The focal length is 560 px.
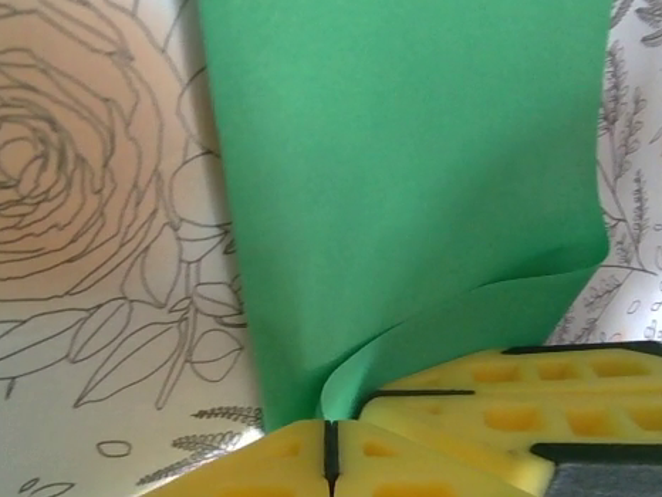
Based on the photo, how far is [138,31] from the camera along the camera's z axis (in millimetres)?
67

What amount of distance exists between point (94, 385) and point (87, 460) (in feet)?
0.04

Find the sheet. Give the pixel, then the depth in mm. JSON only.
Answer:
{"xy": [415, 117], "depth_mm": 97}

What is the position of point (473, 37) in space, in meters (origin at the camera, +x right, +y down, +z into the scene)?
(0.026, -0.038, 0.099)

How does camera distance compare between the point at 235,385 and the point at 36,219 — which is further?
the point at 235,385

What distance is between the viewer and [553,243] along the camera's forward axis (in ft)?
0.44

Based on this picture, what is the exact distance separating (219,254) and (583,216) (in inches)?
3.74

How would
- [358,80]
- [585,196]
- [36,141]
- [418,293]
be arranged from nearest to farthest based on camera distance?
[36,141], [358,80], [418,293], [585,196]

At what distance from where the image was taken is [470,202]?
0.11 metres

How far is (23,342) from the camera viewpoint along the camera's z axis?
72 millimetres

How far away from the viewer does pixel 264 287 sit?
9.0cm

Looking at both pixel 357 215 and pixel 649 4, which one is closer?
pixel 357 215

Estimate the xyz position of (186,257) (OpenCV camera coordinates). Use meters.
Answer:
(-0.021, 0.001, 0.081)

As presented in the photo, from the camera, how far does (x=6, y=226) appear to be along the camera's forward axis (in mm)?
66

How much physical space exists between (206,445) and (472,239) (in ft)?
0.22

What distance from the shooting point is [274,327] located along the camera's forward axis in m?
0.09

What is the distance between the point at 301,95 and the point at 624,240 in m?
0.12

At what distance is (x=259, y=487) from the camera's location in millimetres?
71
